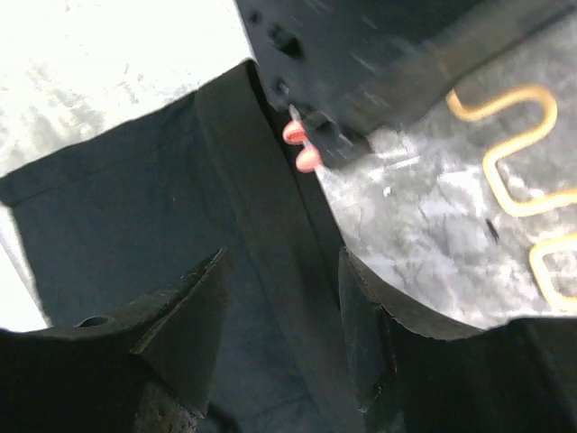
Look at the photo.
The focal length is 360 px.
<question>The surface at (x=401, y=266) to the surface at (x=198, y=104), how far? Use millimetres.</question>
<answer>around 134 millimetres</answer>
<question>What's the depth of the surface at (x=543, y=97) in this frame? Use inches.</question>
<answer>around 6 inches</answer>
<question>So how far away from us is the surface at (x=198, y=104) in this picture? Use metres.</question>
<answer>around 0.18 metres</answer>
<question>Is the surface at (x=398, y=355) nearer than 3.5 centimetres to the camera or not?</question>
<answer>no</answer>
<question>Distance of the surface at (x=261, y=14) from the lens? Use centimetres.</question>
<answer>around 8 centimetres</answer>
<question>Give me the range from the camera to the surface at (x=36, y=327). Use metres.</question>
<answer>around 0.27 metres</answer>
